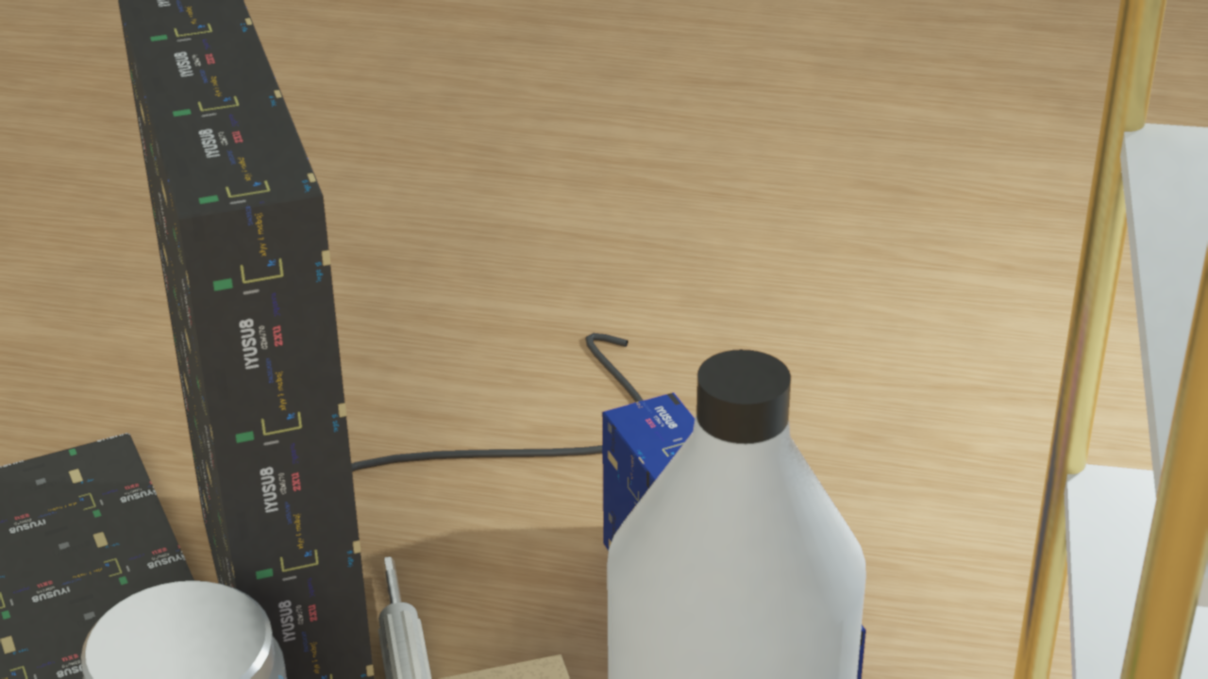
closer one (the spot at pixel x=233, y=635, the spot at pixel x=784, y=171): the spot at pixel x=233, y=635
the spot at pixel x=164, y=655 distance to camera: 0.743 meters
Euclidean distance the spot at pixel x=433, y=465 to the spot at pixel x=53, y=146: 0.479 meters
